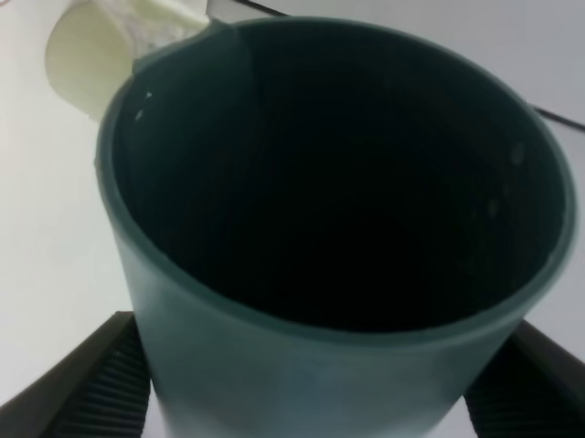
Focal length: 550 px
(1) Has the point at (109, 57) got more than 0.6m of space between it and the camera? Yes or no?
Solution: no
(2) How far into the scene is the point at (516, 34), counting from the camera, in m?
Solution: approximately 0.282m
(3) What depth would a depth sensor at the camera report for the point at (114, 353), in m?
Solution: approximately 0.104m
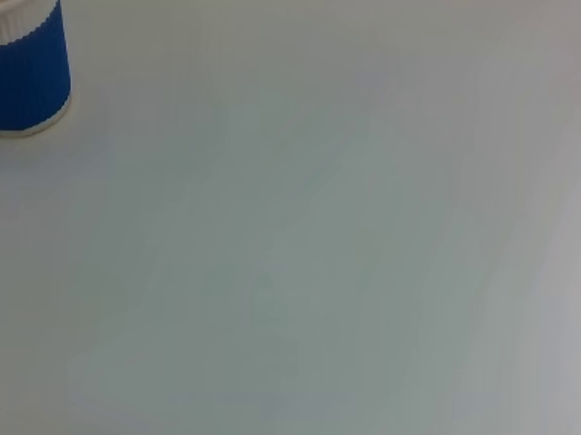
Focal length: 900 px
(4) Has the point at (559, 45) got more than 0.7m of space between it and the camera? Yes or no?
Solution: no
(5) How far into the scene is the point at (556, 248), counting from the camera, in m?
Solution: approximately 0.422m
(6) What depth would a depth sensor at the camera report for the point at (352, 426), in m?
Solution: approximately 0.360m
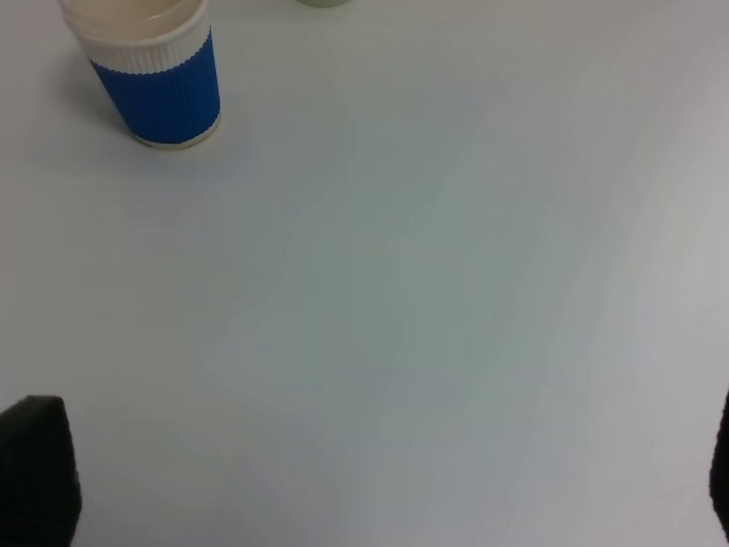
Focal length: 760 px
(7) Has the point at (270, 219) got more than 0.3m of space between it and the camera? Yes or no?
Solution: yes
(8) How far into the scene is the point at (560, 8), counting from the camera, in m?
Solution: approximately 0.542m
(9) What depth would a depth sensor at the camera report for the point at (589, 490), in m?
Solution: approximately 0.334m
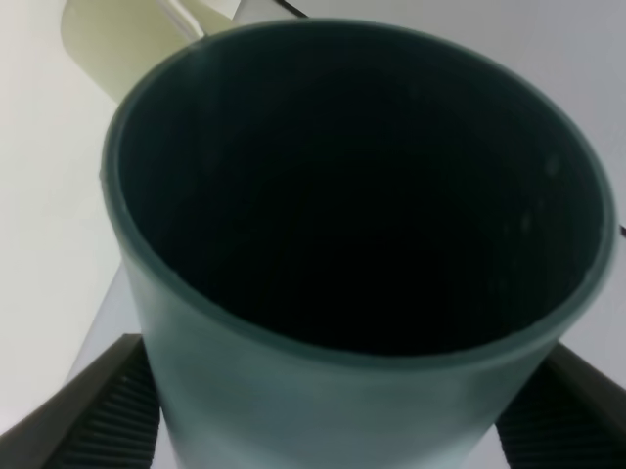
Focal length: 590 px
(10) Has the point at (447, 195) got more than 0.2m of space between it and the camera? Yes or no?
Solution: no
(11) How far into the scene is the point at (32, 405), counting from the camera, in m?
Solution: approximately 0.087m
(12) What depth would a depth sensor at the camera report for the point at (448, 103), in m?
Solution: approximately 0.112m
